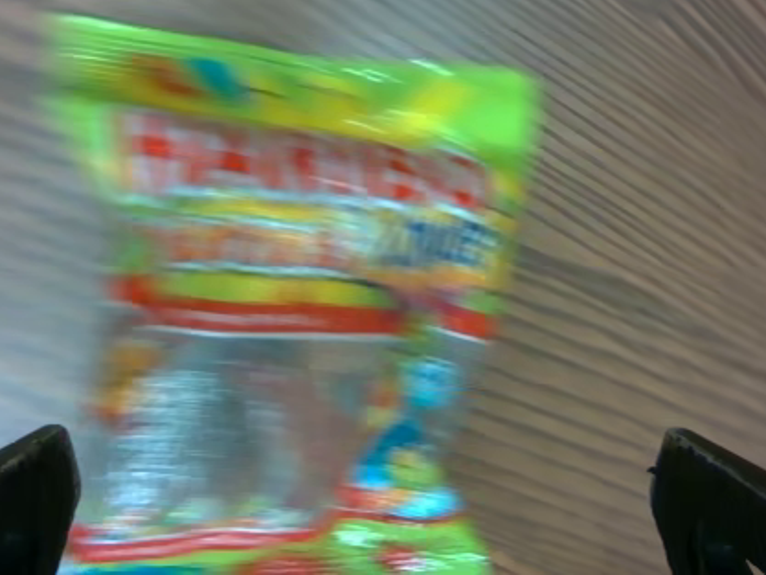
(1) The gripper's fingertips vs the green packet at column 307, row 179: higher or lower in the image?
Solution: lower
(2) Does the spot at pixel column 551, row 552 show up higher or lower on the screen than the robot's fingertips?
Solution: lower
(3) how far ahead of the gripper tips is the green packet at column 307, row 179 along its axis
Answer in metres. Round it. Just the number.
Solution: 0.11
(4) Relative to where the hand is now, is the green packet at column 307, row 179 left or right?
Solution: left
